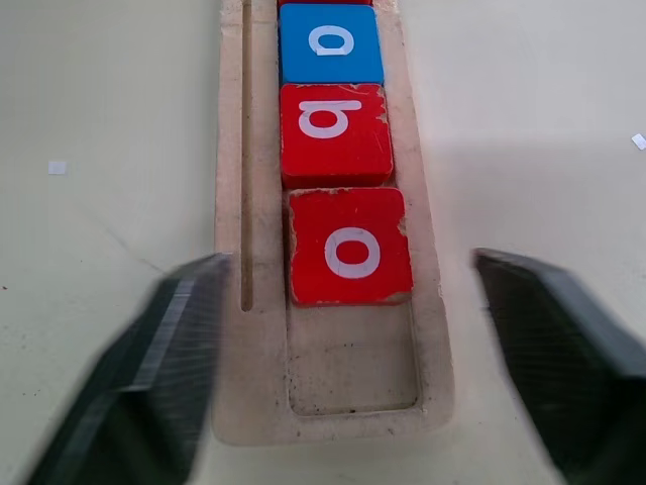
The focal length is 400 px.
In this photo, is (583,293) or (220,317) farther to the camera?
(220,317)

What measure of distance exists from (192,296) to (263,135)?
61 millimetres

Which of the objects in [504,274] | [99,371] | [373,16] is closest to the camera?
[99,371]

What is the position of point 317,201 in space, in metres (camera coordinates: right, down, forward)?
(-0.001, -0.011, 0.106)

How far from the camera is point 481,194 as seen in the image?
11.8 cm

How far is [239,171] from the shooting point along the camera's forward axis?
4.56 inches

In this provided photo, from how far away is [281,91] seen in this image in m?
0.120

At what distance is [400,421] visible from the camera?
9.7 centimetres

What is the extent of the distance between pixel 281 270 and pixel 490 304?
52 mm

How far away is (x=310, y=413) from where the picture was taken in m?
0.097

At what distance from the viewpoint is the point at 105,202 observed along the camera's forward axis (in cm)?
11.7

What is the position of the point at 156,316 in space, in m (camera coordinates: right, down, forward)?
(-0.028, 0.013, 0.069)

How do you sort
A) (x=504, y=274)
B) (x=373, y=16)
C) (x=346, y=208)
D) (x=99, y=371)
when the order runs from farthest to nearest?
(x=373, y=16) > (x=346, y=208) > (x=504, y=274) > (x=99, y=371)

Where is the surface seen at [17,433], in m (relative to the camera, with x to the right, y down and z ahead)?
(-0.074, 0.047, 0.096)

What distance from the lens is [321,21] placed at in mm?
130

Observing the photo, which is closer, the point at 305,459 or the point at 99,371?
the point at 99,371

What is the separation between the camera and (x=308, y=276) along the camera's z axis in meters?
0.100

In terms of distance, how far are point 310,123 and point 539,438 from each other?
9.3cm

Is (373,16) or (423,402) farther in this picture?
(373,16)

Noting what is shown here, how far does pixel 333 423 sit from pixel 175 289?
5.1cm

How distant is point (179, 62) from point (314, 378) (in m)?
0.110

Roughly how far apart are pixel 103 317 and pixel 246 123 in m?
0.069

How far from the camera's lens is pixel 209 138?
0.406ft
